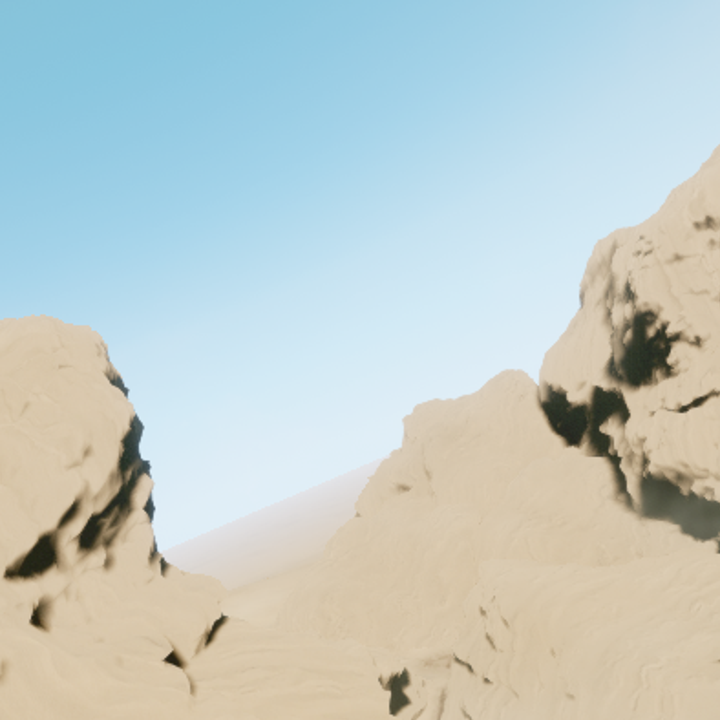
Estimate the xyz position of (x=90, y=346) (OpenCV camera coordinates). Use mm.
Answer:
(-16219, -678, 33304)

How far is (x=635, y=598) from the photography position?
4717cm

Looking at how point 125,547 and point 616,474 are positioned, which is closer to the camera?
point 125,547

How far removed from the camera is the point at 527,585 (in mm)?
49324

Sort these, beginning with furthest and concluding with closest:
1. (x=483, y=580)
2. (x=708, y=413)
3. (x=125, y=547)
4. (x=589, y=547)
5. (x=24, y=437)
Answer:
(x=589, y=547) > (x=708, y=413) > (x=483, y=580) > (x=125, y=547) > (x=24, y=437)

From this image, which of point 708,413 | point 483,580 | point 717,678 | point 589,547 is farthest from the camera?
point 589,547

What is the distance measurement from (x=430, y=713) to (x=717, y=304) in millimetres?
51413

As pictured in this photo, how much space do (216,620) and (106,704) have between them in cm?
844

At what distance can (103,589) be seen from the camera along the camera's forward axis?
25925mm

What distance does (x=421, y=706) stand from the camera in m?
54.9

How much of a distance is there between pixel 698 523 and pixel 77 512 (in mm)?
67151

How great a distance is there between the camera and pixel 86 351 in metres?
32.9

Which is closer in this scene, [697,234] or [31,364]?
[31,364]

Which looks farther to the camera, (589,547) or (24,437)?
(589,547)

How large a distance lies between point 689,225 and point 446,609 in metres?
51.8

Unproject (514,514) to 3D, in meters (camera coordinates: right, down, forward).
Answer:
(19.94, 21.13, 79.46)

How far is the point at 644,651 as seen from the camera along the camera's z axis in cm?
4050

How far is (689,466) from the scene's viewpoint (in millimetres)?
64997

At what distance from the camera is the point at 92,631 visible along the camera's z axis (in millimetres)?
23813

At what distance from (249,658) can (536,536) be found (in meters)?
56.0

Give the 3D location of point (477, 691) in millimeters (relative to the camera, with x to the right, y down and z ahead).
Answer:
(9532, 27843, 47754)

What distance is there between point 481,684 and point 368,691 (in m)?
27.2

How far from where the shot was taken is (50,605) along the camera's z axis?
23.5m
